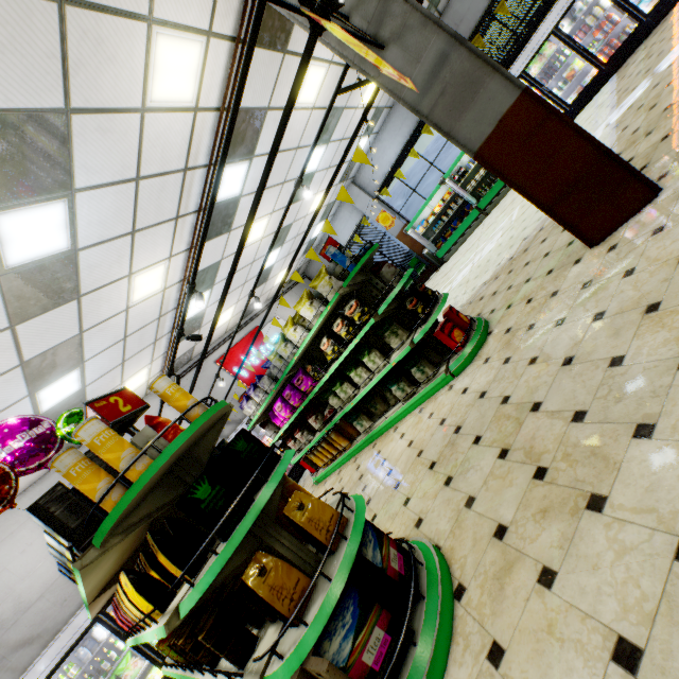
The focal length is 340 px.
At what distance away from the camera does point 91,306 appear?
5449mm

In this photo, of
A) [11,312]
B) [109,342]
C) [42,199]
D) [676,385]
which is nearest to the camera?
[676,385]

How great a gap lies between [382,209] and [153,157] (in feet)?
34.7

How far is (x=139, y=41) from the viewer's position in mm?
3488

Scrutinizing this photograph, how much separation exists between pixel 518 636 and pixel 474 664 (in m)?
0.29

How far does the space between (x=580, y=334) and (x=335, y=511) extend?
2.34m

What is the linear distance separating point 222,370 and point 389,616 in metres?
10.6

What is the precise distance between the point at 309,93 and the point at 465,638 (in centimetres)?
838

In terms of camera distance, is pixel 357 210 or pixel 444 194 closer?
pixel 444 194

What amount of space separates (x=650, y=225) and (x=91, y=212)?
6.01m

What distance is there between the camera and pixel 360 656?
1.84 metres

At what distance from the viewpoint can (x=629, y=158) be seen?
167 inches

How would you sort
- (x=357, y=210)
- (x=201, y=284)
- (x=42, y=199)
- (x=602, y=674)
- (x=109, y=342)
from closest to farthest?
(x=602, y=674) < (x=42, y=199) < (x=109, y=342) < (x=201, y=284) < (x=357, y=210)

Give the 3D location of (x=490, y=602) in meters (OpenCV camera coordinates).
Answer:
(0.82, 1.43, 1.85)

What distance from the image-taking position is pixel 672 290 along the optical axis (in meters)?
2.20

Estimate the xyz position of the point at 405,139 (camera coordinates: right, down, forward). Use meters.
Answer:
(2.42, -7.31, 12.41)

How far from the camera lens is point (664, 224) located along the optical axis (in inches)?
107

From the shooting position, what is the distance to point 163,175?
4957mm

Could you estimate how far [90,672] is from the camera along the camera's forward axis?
6203 millimetres

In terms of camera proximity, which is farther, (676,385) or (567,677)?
(676,385)

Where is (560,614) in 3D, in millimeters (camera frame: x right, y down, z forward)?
(982, 1223, 1508)

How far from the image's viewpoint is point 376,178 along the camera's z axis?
13.5 meters
